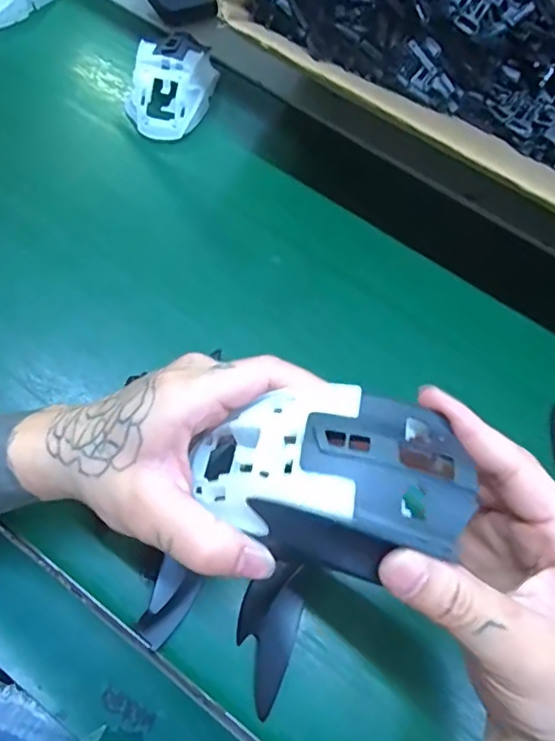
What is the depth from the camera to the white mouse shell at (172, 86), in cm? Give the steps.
Edge pixels: (173, 32), (173, 141)
Physical span parallel to the image plane ~ 9.2 cm
Span in the image = 141 - 32 = 109 px
Focal length ~ 530 px
Distance = focal length * physical span / span in the image = 530 * 9.2 / 109 = 44.7 cm
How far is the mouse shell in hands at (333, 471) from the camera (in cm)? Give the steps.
Edge pixels: (199, 436), (466, 525)
Physical span parallel to the image plane ~ 11.3 cm
Span in the image = sqrt((466 - 199)**2 + (525 - 436)**2) = 281 px
Distance = focal length * physical span / span in the image = 530 * 11.3 / 281 = 21.3 cm
